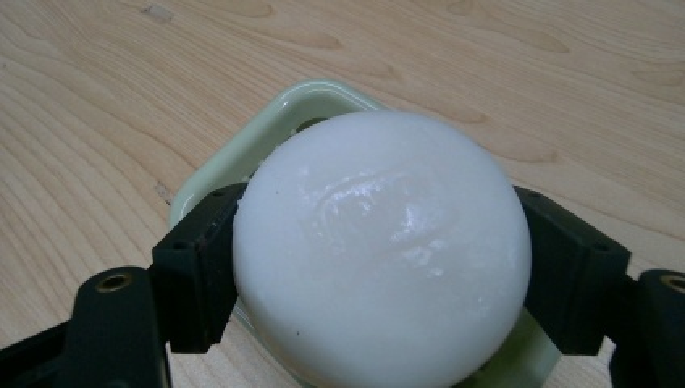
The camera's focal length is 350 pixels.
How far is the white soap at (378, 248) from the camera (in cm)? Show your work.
Physical size ≈ 6.2 cm
Opposite edges: (235, 248), (529, 248)
Size in pixels = 529 - 235 = 294 px
Depth = focal length * physical size / size in pixels = 350 * 6.2 / 294 = 7.4 cm
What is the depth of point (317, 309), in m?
0.067
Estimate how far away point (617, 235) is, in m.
0.132
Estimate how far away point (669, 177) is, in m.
0.139
